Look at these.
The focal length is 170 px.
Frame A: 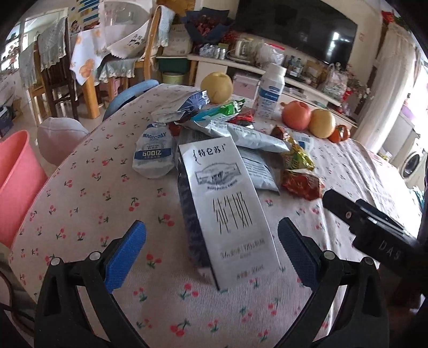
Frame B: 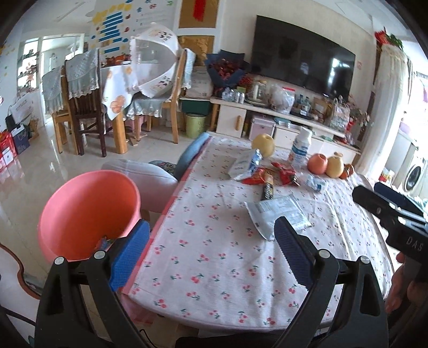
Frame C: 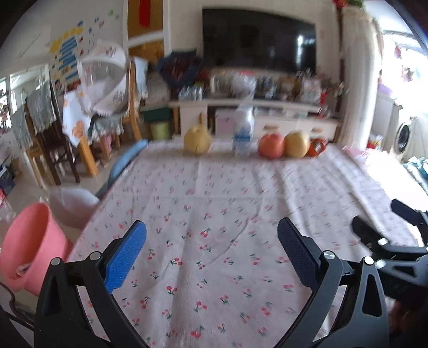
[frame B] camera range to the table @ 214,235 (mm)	269
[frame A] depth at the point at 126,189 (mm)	174
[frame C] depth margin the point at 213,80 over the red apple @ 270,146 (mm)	830
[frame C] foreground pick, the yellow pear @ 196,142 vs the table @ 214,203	table
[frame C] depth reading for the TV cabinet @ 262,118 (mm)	1358
